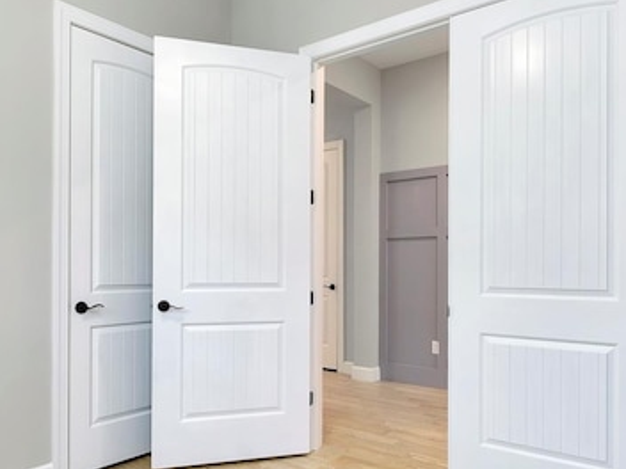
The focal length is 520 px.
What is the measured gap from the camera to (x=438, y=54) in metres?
4.63

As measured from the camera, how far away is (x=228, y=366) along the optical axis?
2776 millimetres

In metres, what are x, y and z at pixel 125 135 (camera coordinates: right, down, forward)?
(-1.00, -0.53, 2.84)

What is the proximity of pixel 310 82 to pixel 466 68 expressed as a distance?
937 mm

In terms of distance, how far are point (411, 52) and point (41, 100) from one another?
3108 mm

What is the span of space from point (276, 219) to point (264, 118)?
56cm

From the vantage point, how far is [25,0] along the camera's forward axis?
2.48 meters

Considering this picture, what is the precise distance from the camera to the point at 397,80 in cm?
486

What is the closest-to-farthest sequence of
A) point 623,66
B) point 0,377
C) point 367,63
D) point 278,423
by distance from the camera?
point 623,66
point 0,377
point 278,423
point 367,63

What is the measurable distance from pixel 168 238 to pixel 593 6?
2.19 meters

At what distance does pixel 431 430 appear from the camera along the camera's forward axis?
3.25m

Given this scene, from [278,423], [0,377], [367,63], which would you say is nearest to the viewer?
[0,377]

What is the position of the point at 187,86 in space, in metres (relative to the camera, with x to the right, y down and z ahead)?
(-0.65, -0.78, 2.78)

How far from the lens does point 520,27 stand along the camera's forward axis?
2.25 metres

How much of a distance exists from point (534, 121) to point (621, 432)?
51.0 inches

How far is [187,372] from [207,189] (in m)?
0.97

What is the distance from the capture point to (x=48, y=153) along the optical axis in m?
2.53

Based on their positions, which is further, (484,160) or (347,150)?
(347,150)

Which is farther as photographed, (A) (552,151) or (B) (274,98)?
(B) (274,98)

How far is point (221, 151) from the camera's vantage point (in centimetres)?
280

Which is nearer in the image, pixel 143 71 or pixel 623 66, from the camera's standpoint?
pixel 623 66

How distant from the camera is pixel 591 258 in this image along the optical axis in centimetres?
202

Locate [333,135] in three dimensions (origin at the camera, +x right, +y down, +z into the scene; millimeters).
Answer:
(216, -987, 5237)
